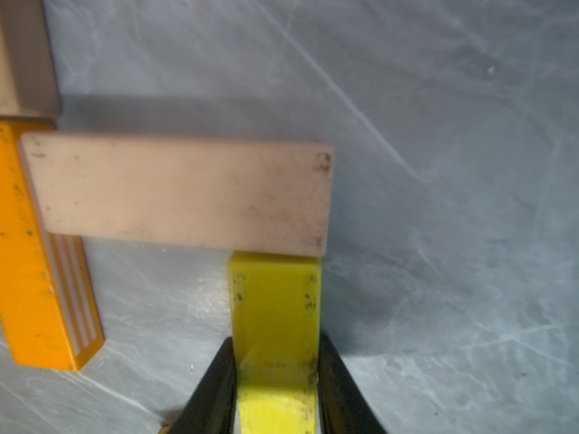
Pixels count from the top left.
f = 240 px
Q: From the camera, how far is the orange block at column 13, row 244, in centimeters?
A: 7.6 centimeters
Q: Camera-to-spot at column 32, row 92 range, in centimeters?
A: 6.6 centimeters
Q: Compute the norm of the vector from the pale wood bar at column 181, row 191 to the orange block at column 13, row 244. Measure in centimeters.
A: 6.4 centimeters
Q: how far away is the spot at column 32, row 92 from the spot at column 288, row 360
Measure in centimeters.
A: 10.9 centimeters
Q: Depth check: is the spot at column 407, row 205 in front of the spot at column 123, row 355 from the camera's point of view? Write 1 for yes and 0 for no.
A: 1
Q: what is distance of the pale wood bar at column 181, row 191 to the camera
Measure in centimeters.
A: 6.7 centimeters
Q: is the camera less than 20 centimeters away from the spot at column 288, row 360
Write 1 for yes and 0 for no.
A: 1
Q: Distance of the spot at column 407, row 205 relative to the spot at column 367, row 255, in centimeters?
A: 2.0 centimeters
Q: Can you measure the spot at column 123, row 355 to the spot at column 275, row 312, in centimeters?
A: 8.2 centimeters
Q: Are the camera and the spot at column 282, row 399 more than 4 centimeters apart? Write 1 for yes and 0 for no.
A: 1
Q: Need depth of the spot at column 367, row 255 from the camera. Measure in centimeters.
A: 8.6 centimeters
